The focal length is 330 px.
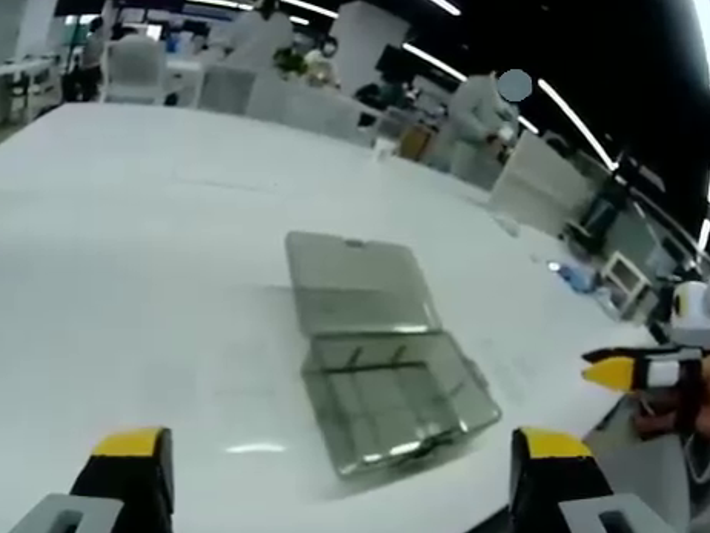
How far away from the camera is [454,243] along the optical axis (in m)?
0.732

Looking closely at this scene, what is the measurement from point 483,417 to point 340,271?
0.695 feet

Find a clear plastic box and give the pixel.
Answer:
[397, 397]

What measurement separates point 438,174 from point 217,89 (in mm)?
1203

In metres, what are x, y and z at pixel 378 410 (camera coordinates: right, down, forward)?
(0.023, 0.133, 0.282)

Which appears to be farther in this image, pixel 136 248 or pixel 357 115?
pixel 357 115

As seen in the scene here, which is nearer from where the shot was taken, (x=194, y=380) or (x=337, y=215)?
(x=194, y=380)

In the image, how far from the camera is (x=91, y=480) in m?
0.054

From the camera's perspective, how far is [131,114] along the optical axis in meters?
0.740

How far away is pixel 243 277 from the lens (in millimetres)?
363

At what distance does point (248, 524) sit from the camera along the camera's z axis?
0.158 meters

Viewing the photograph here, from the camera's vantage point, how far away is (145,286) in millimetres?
289

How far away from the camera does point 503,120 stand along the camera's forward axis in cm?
155.8

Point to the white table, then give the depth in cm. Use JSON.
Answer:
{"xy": [92, 275], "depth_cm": 26.6}

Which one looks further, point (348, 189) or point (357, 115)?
point (357, 115)

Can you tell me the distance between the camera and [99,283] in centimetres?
26.3

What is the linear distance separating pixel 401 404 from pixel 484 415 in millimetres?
85

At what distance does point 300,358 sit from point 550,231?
1.637m

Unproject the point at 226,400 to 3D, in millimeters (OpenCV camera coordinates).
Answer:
(-103, 107, 233)
